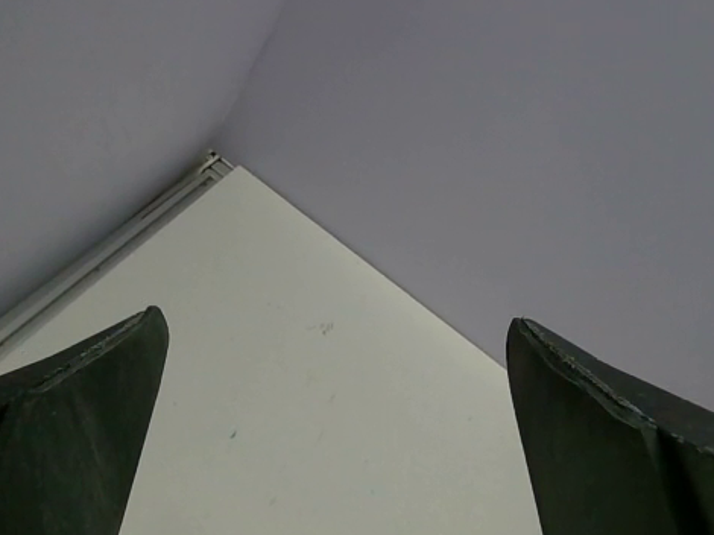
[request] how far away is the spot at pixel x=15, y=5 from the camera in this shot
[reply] 337 millimetres
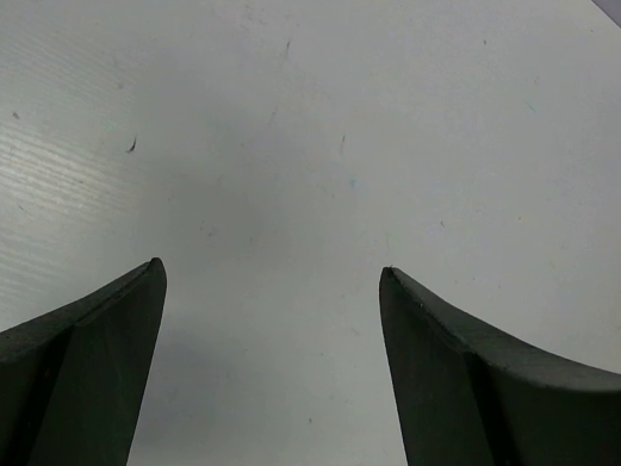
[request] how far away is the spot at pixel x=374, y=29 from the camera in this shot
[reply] 401 millimetres
